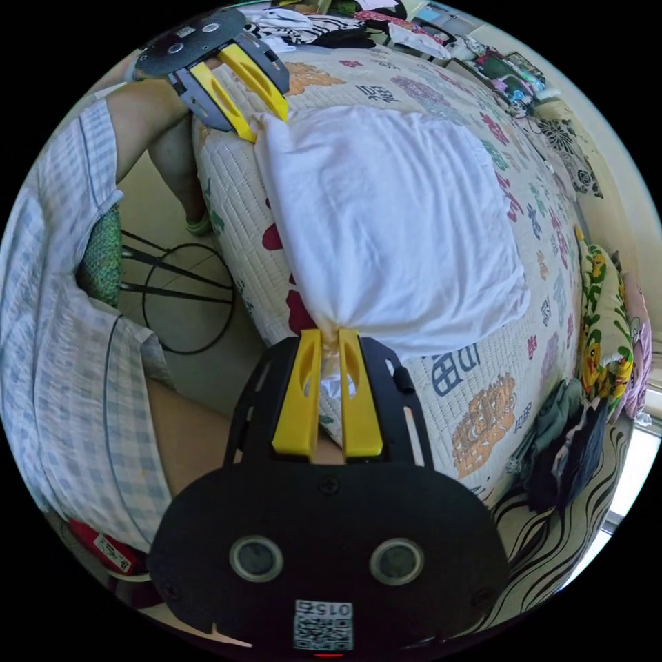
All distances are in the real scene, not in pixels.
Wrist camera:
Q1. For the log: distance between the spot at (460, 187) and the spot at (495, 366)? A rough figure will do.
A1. about 240 mm

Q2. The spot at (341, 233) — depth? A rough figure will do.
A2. about 144 mm

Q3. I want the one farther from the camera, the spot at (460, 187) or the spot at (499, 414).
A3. the spot at (499, 414)

